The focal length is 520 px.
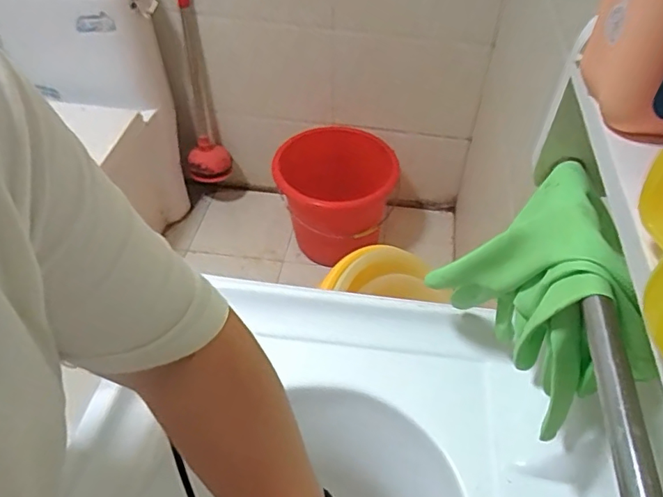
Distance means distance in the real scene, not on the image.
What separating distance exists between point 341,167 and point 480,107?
16.84 inches

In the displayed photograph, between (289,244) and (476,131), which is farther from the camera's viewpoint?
(289,244)

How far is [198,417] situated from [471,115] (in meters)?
1.289

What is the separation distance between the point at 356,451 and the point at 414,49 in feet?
3.526

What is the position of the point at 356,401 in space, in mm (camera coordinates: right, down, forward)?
(25, 153, 515)

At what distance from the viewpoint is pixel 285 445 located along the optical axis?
340 mm

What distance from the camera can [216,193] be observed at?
1839 millimetres

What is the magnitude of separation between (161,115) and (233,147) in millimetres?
298

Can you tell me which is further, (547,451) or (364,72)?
(364,72)

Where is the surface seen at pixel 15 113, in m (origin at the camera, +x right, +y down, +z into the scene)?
(-0.127, -0.055, 0.221)

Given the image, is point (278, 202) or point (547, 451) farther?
point (278, 202)

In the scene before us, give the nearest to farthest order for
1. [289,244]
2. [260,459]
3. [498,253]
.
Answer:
[260,459]
[498,253]
[289,244]

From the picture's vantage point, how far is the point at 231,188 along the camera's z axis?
1841mm

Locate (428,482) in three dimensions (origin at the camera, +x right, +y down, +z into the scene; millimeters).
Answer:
(91, 219, 478)

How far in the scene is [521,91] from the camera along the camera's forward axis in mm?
1262

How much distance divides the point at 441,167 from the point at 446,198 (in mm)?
142

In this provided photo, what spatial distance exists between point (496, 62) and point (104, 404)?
3.647 ft

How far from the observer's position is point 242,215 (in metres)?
1.845

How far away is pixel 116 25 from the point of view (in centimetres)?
127.7

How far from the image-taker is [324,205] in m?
1.380

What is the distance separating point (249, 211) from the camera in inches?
72.33

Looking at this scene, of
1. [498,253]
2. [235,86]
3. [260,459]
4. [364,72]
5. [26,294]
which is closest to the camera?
[26,294]

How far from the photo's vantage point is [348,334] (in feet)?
1.786
